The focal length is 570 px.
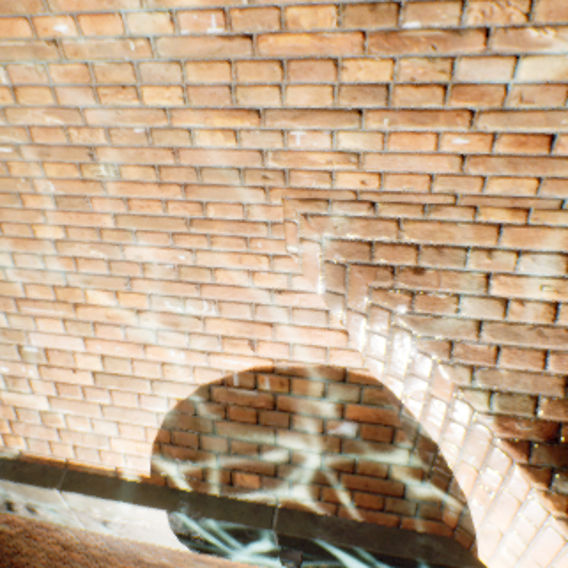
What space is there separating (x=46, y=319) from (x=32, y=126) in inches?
40.2

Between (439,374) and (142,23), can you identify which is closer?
(142,23)

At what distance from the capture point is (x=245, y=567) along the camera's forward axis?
486 cm

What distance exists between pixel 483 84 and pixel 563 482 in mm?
1493

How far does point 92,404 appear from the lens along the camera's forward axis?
114 inches

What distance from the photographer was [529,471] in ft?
7.36

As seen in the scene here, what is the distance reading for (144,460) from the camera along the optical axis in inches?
121

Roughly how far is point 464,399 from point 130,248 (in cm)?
143

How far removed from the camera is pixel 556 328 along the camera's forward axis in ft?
6.82

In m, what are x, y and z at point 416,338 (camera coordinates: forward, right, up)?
(2.18, 0.48, -0.20)

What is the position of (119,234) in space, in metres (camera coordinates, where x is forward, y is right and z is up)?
(2.23, -0.68, 0.20)

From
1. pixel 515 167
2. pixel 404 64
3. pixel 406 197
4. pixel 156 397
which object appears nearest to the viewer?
pixel 404 64

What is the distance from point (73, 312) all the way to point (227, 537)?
1555 millimetres

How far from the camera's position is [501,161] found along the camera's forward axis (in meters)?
1.80

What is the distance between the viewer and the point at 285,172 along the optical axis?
1.93 meters

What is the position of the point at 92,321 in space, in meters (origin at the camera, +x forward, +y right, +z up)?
(2.56, -0.90, -0.17)

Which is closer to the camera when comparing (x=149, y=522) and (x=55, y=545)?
(x=149, y=522)

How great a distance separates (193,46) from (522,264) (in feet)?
4.20

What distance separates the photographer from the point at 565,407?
7.13ft

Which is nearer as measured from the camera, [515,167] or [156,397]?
[515,167]

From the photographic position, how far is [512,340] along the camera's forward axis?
6.96 feet

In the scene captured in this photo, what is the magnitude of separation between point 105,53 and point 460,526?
102 inches

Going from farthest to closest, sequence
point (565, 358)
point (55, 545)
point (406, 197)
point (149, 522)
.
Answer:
1. point (55, 545)
2. point (149, 522)
3. point (565, 358)
4. point (406, 197)
